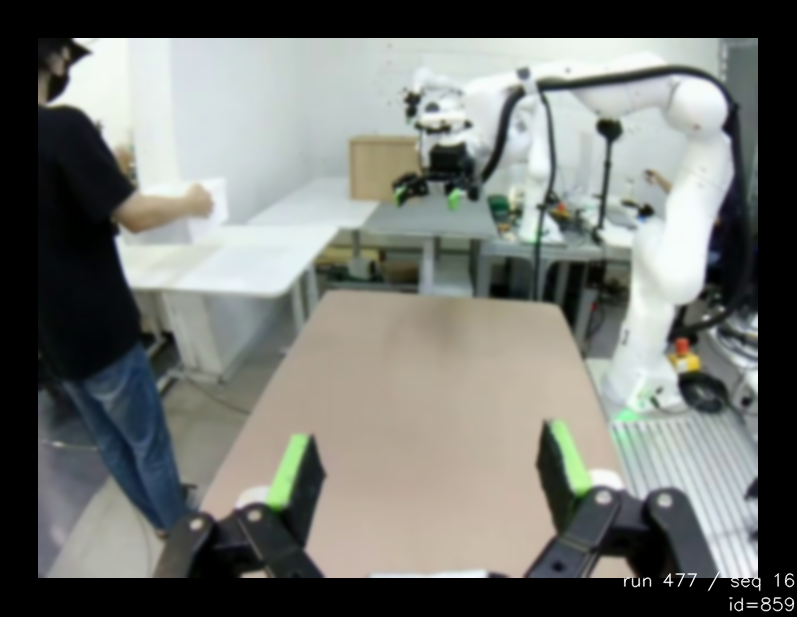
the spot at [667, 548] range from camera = 0.07 m
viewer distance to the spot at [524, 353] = 0.81 m
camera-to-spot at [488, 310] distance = 0.96 m
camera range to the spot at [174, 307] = 1.98 m
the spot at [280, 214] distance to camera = 2.19 m
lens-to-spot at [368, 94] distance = 3.28 m
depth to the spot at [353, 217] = 2.06 m
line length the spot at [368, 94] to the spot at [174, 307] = 2.51 m
